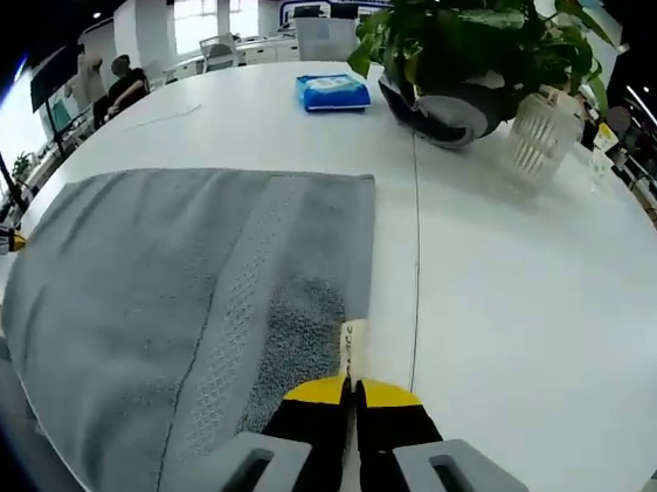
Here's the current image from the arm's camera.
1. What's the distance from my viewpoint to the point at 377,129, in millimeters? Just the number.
307
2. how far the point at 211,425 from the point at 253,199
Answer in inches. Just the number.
7
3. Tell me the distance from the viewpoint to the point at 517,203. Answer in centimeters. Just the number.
21
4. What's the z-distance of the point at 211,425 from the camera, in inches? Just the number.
4
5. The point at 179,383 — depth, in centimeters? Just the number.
11
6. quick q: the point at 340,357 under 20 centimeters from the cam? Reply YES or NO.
YES.
